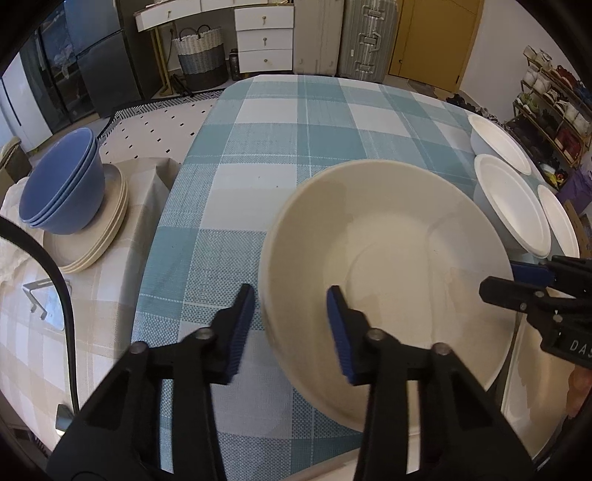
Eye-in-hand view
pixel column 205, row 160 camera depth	21.3 cm
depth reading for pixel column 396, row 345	6.8 cm
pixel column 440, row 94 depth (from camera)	149.6 cm
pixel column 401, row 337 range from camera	12.9 cm
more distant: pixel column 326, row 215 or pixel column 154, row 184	pixel column 154, row 184
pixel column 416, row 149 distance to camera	23.5 cm
